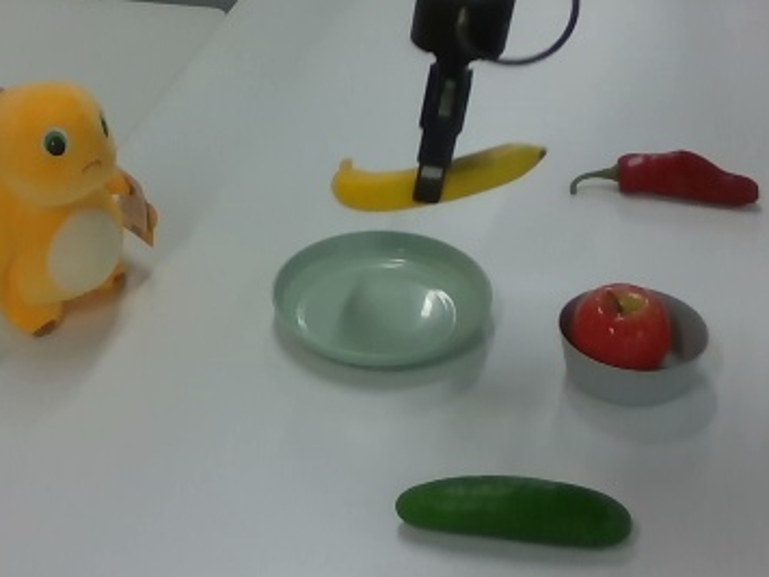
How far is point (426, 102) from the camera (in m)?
1.05
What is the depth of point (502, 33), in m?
1.01
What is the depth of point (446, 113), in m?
1.00
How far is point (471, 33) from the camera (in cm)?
99.7
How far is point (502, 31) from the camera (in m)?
1.01
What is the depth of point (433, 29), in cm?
100.7
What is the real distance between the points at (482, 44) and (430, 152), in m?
0.09
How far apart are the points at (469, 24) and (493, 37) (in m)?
0.02
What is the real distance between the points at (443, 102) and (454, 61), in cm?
3.3
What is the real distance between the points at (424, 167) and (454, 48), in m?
0.11
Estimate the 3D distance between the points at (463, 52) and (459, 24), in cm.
2.2
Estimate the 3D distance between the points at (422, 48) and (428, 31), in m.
0.01
